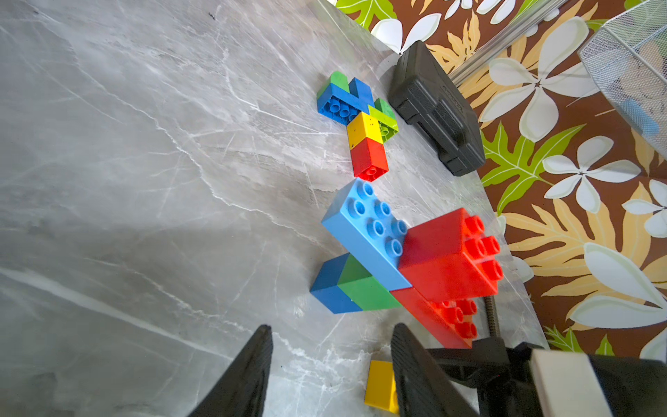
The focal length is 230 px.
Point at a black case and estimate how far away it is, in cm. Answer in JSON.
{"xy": [427, 100], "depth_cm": 41.2}
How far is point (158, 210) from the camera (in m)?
0.158
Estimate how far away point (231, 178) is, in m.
0.197
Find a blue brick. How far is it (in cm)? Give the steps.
Pixel: (360, 220)
Edge pixels: (355, 257), (395, 218)
Span in pixels = sqrt((395 - 355)^2 + (257 - 218)^2) = 56 px
True span ≈ 3.5 cm
Depth = focal length * true span / span in pixels = 230 * 3.5 / 56 = 14.4 cm
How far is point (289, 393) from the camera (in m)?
0.167
